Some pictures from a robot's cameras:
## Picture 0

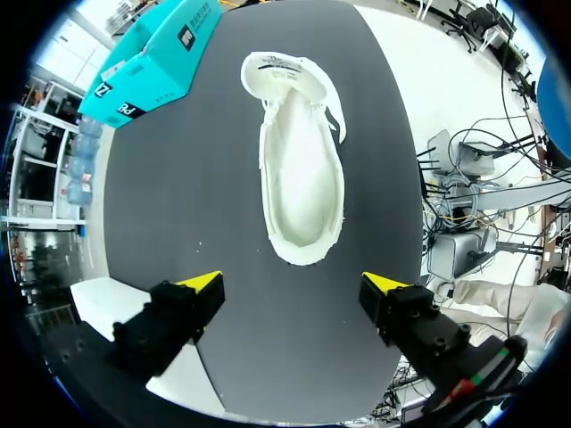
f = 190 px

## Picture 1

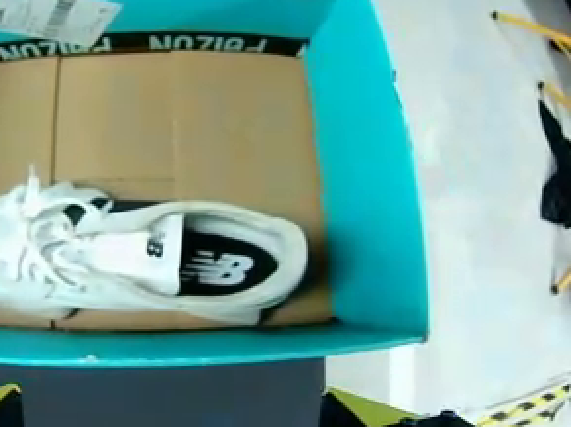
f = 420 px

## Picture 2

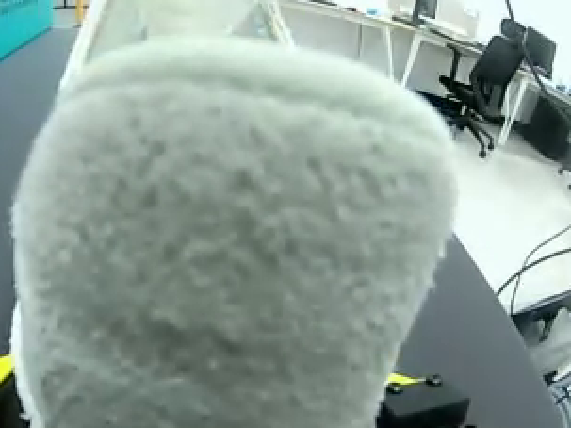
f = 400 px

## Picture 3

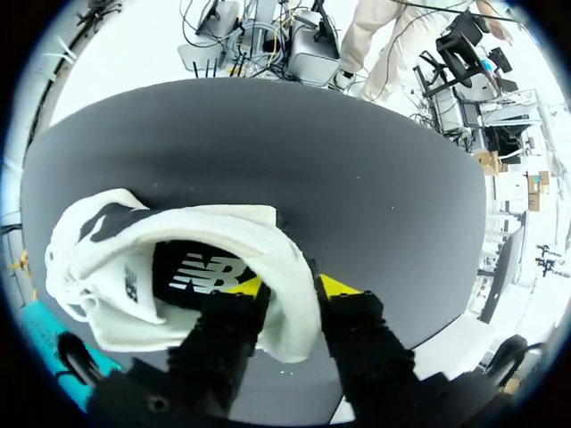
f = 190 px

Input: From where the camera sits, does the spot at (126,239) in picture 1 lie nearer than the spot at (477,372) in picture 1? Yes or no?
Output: Yes
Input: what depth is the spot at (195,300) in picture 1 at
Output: 266 mm
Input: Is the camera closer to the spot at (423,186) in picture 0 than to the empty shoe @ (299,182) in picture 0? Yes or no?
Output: No
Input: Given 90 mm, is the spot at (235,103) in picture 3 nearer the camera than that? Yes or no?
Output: No
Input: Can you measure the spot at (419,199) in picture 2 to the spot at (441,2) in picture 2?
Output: 3839 mm
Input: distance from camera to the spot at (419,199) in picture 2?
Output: 50 mm
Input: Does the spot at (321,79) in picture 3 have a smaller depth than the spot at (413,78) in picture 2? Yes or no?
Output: Yes
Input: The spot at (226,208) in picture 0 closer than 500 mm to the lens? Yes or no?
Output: Yes
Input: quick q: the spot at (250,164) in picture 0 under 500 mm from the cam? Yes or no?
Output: Yes
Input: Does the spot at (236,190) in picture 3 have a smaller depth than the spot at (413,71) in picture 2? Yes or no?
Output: Yes
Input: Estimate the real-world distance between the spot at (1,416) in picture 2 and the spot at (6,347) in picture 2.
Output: 58 mm
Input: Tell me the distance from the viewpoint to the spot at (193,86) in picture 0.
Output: 292 mm
